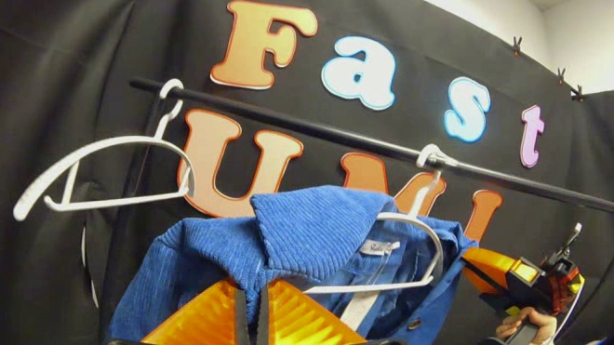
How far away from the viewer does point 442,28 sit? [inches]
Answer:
33.4 in
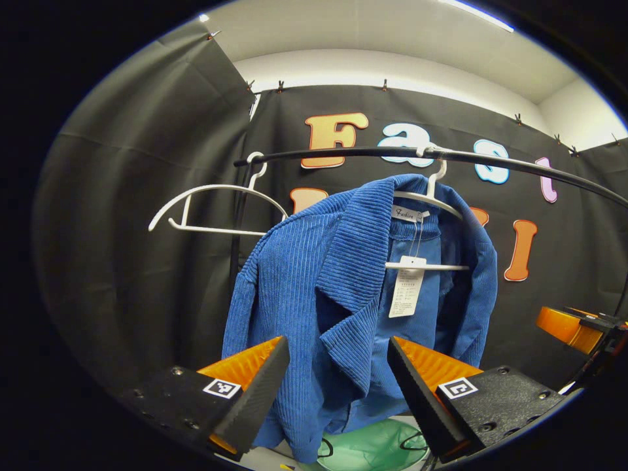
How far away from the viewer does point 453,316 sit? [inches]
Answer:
10.0 in
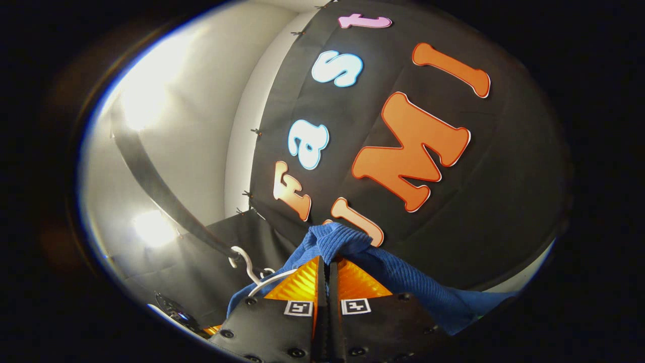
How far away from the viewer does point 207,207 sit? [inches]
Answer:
48.1 in
